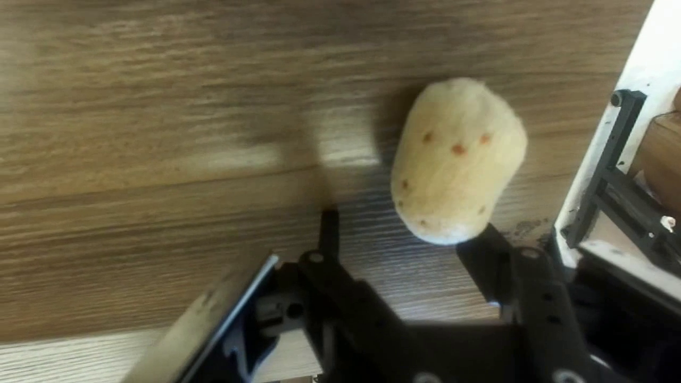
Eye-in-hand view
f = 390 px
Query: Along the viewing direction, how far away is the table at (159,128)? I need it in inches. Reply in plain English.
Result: The camera sees the table at (159,128) at a depth of 5.0 inches.
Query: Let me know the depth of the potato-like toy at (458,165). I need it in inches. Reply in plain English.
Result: From the viewpoint of this photo, the potato-like toy at (458,165) is 4.6 inches away.
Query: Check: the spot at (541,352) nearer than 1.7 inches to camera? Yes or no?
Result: No.
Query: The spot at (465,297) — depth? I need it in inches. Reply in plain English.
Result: Judging by eye, the spot at (465,297) is 8.4 inches from the camera.
